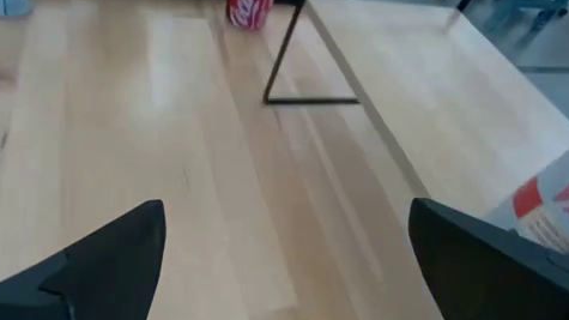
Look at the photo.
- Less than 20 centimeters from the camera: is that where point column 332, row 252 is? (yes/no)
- no
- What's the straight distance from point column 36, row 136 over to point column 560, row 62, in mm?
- 3620 millimeters
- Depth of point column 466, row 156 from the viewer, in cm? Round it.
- 28 centimeters
